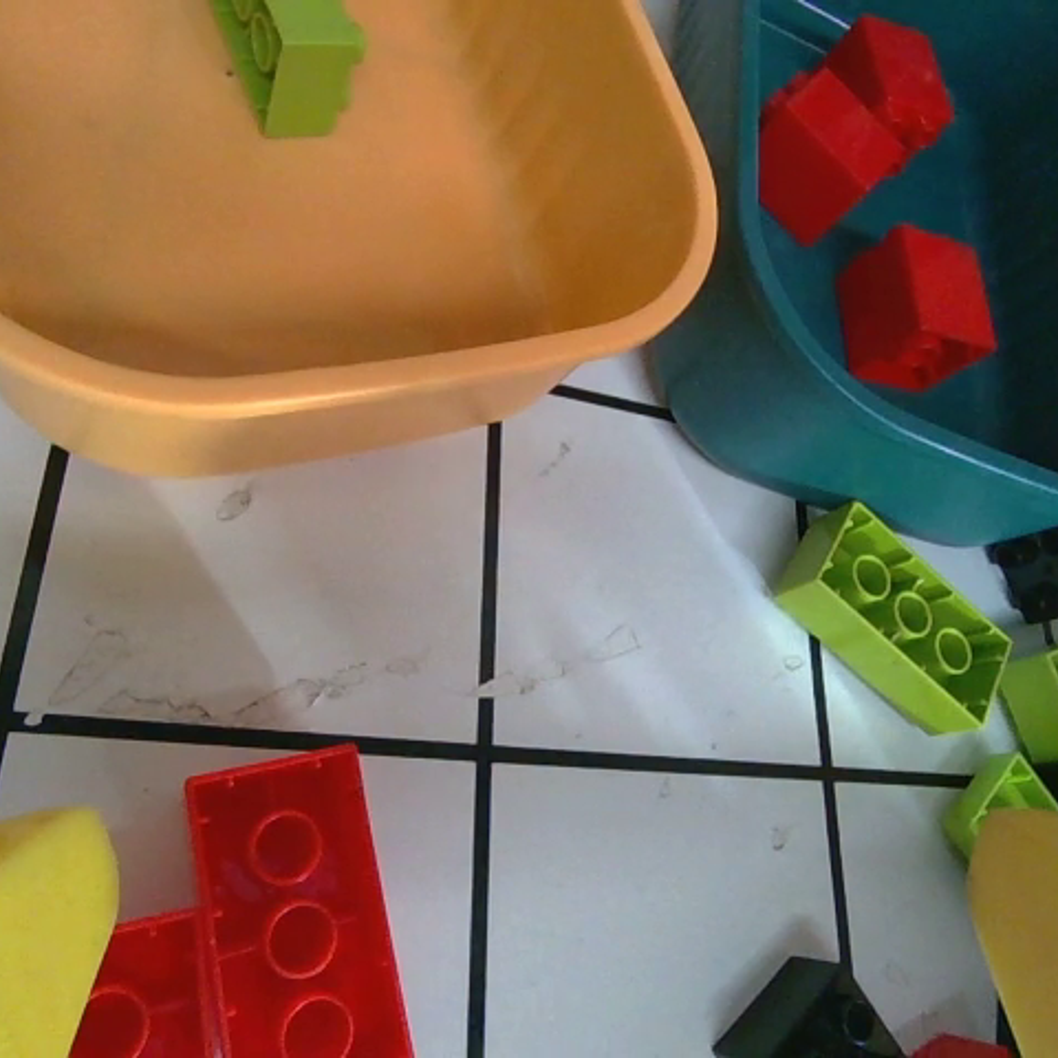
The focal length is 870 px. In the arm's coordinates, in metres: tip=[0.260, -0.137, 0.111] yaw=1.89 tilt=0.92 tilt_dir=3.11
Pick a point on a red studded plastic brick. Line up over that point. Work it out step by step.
Red studded plastic brick: at (298, 942)
Spot straight below the gripper: (357, 862)
Offset right in the picture ≈ -0.009 m
Offset up in the picture ≈ -0.013 m
Picture right, in the arm's axes = (cos(yaw), sin(yaw)) = (cos(1.89), sin(1.89)) = (-0.314, 0.949)
Picture up, in the arm's axes = (-sin(yaw), cos(yaw)) = (-0.949, -0.314)
Move = offset right × picture right + offset up × picture up = -0.009 × (-0.314, 0.949) + (-0.013) × (-0.949, -0.314) = (0.015, -0.004) m
Target = tip + move = (0.260, -0.137) + (0.015, -0.004) = (0.275, -0.141) m
Length of the move = √(0.015² + (-0.004)²) = 0.016 m
Lined up already (within 0.02 m)? 0.016 < 0.02, so yes
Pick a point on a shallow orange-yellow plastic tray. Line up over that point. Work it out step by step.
Shallow orange-yellow plastic tray: at (195, 296)
Spot straight below the gripper: (357, 862)
Offset right in the picture ≈ -0.045 m
Offset up in the picture ≈ 0.126 m
Picture right, in the arm's axes = (cos(yaw), sin(yaw)) = (cos(1.89), sin(1.89)) = (-0.314, 0.949)
Picture up, in the arm's axes = (-sin(yaw), cos(yaw)) = (-0.949, -0.314)
Move = offset right × picture right + offset up × picture up = -0.045 × (-0.314, 0.949) + 0.126 × (-0.949, -0.314) = (-0.105, -0.082) m
Target = tip + move = (0.260, -0.137) + (-0.105, -0.082) = (0.155, -0.219) m
Length of the move = √((-0.105)² + (-0.082)²) = 0.133 m
Lined up already (within 0.02 m)? 0.133 ≥ 0.02, so no
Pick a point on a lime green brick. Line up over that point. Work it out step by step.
Lime green brick: at (862, 594)
Spot straight below the gripper: (357, 862)
Offset right in the picture ≈ 0.132 m
Offset up in the picture ≈ 0.070 m
Picture right, in the arm's axes = (cos(yaw), sin(yaw)) = (cos(1.89), sin(1.89)) = (-0.314, 0.949)
Picture up, in the arm's axes = (-sin(yaw), cos(yaw)) = (-0.949, -0.314)
Move = offset right × picture right + offset up × picture up = 0.132 × (-0.314, 0.949) + 0.070 × (-0.949, -0.314) = (-0.108, 0.103) m
Target = tip + move = (0.260, -0.137) + (-0.108, 0.103) = (0.152, -0.034) m
Length of the move = √((-0.108)² + 0.103²) = 0.149 m
Lined up already (within 0.02 m)? 0.149 ≥ 0.02, so no
